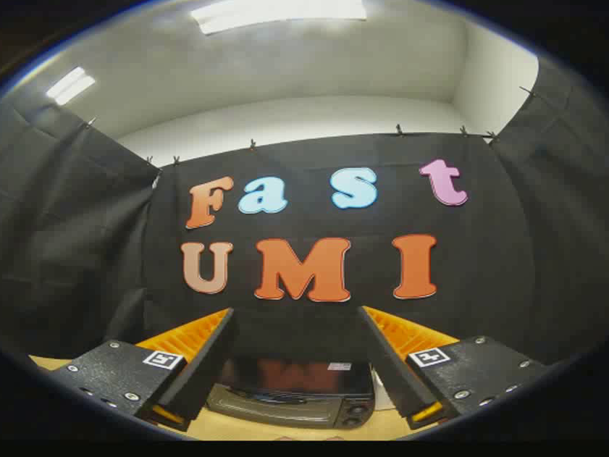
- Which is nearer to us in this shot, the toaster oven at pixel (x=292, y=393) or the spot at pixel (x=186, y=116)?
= toaster oven at pixel (x=292, y=393)
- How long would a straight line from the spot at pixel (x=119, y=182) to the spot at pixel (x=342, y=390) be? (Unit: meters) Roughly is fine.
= 1.6
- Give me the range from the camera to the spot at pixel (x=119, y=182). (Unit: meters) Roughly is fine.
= 1.1
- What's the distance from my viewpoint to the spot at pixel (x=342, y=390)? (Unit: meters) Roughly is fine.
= 0.4
